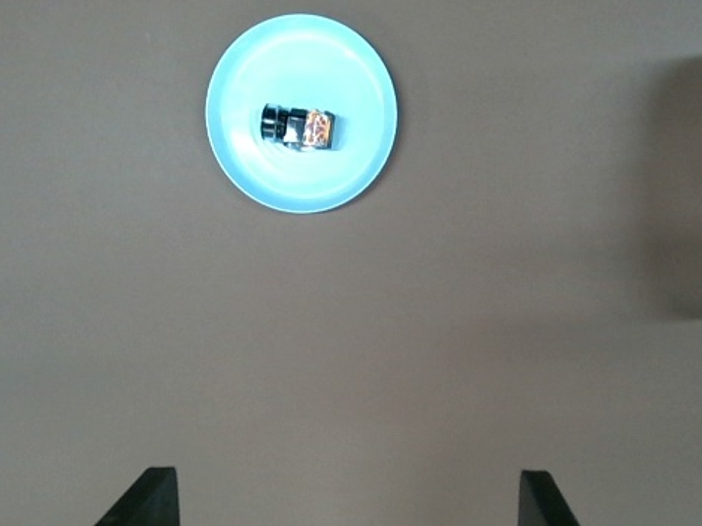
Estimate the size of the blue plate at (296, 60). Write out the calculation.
True size ≈ 18.5 cm
Opposite edges: (301, 15), (301, 212)
Size in the image = 212 − 15 = 197 px
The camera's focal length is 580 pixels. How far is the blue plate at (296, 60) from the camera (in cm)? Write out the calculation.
Distance from the camera = focal length × true size / size in the image = 580 × 18.5 / 197 = 54.5 cm
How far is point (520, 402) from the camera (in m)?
0.614
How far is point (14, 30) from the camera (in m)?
0.569
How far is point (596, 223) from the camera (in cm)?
57.8
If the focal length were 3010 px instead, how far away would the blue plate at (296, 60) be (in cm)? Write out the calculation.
Distance from the camera = focal length × true size / size in the image = 3010 × 18.5 / 197 = 282.7 cm
